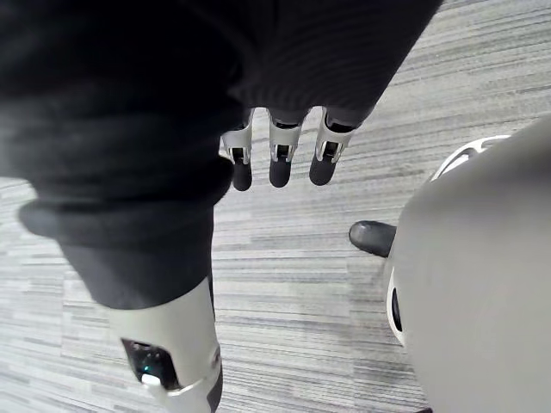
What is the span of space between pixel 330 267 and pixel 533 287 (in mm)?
502

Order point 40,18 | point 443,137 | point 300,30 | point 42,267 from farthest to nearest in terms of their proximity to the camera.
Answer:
point 42,267 → point 443,137 → point 300,30 → point 40,18

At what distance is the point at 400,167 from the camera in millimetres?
558

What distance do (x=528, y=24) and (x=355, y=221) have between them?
1.733ft

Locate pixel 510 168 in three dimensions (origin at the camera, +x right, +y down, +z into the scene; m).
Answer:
(0.107, -0.022, 0.114)

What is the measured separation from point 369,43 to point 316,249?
0.560 metres

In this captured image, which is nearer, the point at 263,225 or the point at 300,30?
the point at 300,30

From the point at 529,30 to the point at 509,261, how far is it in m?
0.700

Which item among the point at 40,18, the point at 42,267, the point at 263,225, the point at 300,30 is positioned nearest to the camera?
the point at 40,18

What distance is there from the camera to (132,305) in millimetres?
62

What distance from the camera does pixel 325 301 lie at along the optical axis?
58.4cm

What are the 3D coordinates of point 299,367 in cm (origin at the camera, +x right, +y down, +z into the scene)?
(6.9, 34.1, 58.8)

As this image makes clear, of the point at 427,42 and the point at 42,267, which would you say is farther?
the point at 42,267

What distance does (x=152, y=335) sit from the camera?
0.065 m

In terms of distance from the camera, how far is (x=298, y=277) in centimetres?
61.5

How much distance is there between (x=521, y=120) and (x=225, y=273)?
717mm

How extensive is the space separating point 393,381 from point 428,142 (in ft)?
1.617

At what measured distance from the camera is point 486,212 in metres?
0.118

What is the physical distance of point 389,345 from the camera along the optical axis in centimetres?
52.6

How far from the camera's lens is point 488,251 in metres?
0.115

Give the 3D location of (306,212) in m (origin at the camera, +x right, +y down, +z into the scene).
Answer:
(0.093, -0.011, 0.627)

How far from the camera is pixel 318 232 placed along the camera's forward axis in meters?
0.609
